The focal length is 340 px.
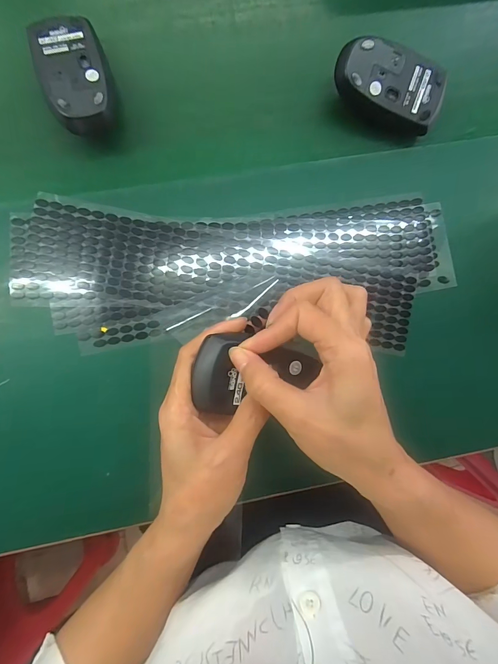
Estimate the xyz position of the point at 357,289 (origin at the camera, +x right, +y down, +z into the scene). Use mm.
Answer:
(73, -29, 229)

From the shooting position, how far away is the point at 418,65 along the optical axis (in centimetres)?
30.2

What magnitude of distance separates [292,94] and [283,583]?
0.41 meters

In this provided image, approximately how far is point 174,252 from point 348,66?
21.7 centimetres

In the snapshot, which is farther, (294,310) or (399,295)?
(399,295)

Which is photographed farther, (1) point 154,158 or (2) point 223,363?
(1) point 154,158

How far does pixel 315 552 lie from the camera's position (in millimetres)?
240

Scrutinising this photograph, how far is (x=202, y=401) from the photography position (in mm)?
224

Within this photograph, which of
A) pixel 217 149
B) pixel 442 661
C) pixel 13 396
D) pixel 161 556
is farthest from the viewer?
pixel 217 149

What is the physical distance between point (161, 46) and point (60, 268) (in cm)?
22.6

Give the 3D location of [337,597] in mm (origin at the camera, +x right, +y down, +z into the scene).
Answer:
(55, 164, 211)

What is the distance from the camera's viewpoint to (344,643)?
192mm

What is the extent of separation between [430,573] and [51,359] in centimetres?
32.7

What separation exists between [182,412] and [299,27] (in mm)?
375

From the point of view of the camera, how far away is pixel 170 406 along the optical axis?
0.717 feet

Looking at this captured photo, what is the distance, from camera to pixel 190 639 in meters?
0.20

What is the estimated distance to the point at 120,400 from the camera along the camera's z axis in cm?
30.8

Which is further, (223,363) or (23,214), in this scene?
(23,214)

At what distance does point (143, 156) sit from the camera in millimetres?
316

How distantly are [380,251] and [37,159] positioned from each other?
32.6 centimetres

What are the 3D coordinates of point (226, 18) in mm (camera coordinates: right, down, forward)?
(-21, -299, 330)

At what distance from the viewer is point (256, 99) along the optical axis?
328 millimetres

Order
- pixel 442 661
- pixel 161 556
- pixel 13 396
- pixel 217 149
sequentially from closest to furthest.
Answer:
pixel 442 661
pixel 161 556
pixel 13 396
pixel 217 149
